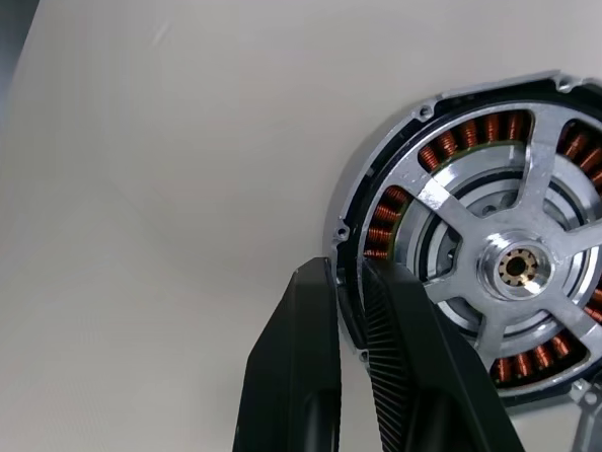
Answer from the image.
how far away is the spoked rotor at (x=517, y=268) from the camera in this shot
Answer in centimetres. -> around 11.3 cm
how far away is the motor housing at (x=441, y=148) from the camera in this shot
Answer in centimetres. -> around 11.2 cm
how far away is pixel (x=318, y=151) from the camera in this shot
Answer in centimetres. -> around 13.0 cm
